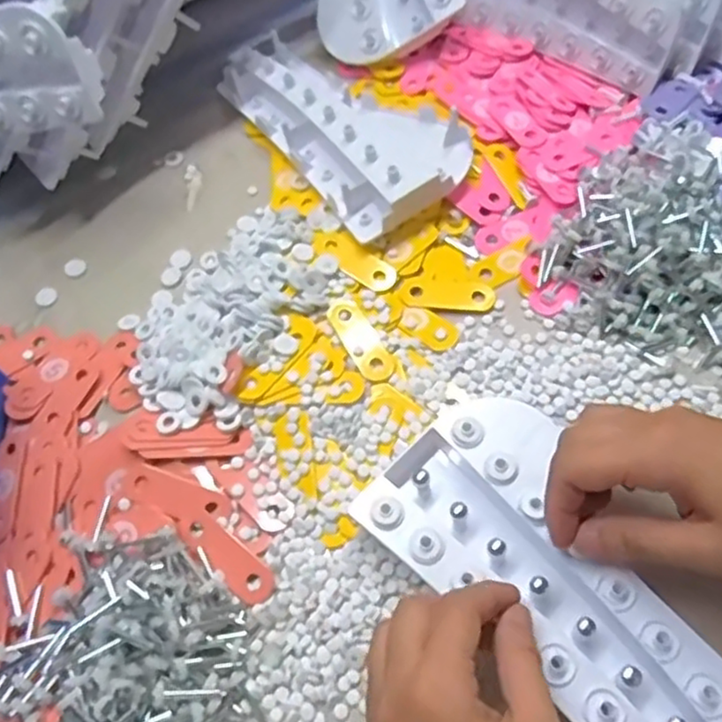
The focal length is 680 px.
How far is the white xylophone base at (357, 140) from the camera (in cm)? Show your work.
Edge pixels: (270, 31), (432, 203)
Actual size ~ 18.0 cm
Size in pixels = sqrt((432 - 270)**2 + (203 - 31)**2) = 236 px
Depth = focal length * actual size / size in pixels = 680 * 18.0 / 236 = 51.9 cm
